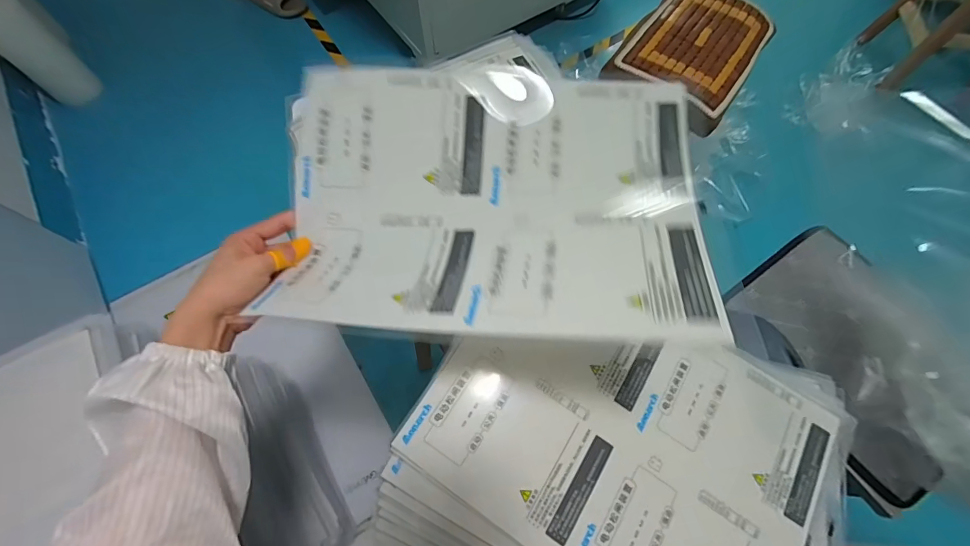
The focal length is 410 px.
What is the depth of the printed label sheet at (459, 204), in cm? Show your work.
Opposite edges: (243, 309), (729, 327)
Real span ≈ 43.7 cm
Span in pixels = √((729 − 243)² + (327 − 309)²) = 486 px
Depth = focal length × real span ÷ span in pixels = 410 × 43.7 ÷ 486 = 36.9 cm
